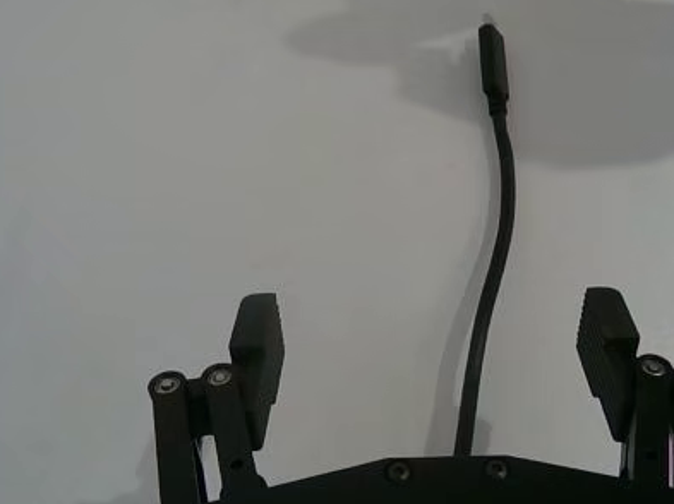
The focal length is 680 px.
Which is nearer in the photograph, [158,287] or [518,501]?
[518,501]

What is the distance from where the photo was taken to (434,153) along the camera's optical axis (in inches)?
11.29

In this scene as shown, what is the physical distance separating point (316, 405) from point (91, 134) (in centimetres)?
15.8

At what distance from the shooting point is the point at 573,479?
11.0 cm

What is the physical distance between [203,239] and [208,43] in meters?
0.105

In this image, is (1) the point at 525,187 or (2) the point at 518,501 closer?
(2) the point at 518,501

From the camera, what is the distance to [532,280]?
9.79 inches

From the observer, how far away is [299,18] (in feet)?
1.084

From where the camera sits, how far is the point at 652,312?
232 millimetres

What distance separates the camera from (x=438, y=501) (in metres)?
0.109

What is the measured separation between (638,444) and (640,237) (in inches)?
5.27

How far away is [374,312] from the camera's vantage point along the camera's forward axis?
0.842 feet

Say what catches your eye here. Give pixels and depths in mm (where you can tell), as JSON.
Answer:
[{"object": "cable", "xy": [487, 306]}, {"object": "plug", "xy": [494, 59], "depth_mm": 288}]

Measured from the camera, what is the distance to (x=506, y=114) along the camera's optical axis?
0.924 feet

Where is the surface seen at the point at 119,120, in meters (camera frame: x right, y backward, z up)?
(-0.095, -0.308, 0.057)

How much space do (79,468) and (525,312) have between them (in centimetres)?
16.8

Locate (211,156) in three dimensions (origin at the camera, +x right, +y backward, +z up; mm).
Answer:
(-53, -295, 40)
